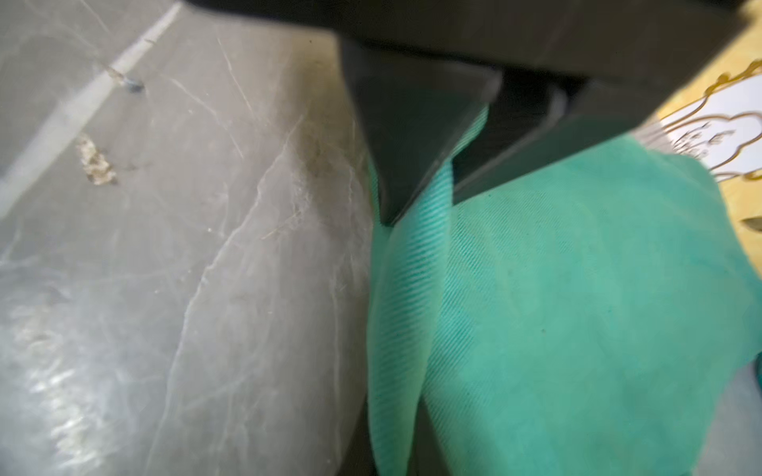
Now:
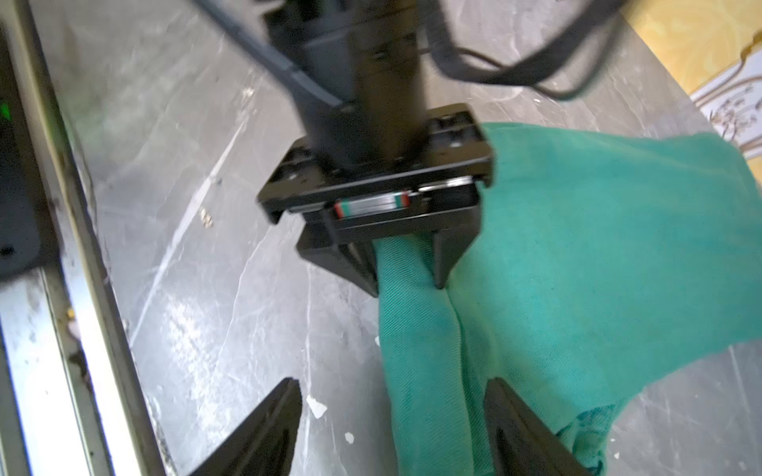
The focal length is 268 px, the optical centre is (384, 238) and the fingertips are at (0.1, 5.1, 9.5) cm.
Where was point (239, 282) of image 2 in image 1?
[185, 323]
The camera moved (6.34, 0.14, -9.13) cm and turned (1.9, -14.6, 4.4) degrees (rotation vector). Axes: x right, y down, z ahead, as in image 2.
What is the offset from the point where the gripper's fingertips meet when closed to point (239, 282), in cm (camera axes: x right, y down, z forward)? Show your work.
In image 1: (185, 323)
Lens distortion: small
With the camera's turn undone = (185, 323) rotated by (-1.9, 14.6, -4.4) degrees = (280, 332)
Disparity in y = 332 - 282 = 50 px
Pixels from centre = 332 - 238 = 94 px
Depth = (focal length * move down - pixels from centre * move ahead) / disparity = (268 * 0.14 - 94 * (-9.13)) / 50 = (37.52 - (-858.22)) / 50 = 895.74 / 50 = 17.9 cm
Right of the camera ≈ -9.7 cm
Down from the camera ≈ 2.7 cm
From the fingertips = (right, down, depth) - fingertips = (-9.7, 2.7, 17.9) - (0.1, 5.1, 9.5) = (-9.8, -2.4, 8.4) cm
Between the fingers? no
